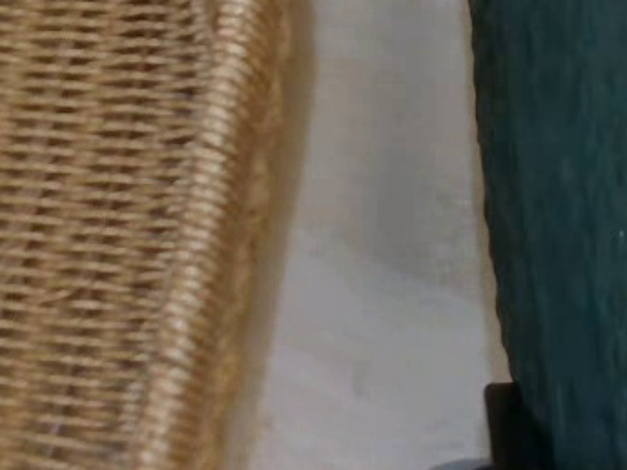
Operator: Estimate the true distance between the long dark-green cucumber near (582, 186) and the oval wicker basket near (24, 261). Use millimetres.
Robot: About 208 millimetres, straight-line.
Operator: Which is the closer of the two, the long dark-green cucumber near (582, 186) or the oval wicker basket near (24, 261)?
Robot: The long dark-green cucumber is the nearer one.
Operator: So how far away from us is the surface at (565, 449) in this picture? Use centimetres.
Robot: Somewhere near 15.3 centimetres.
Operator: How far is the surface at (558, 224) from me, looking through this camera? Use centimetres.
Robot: About 15.7 centimetres from the camera.
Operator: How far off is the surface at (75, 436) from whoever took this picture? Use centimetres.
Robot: 30.4 centimetres, roughly.
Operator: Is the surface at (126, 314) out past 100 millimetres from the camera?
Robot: Yep.
